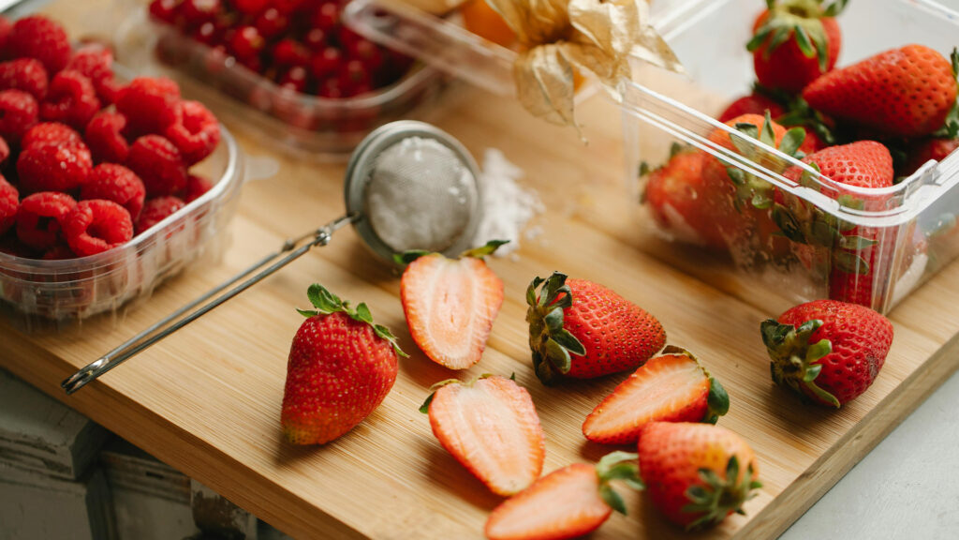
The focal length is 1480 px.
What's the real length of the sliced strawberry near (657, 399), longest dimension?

40 millimetres

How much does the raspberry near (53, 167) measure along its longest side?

24 millimetres

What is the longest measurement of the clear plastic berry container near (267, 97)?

125 millimetres

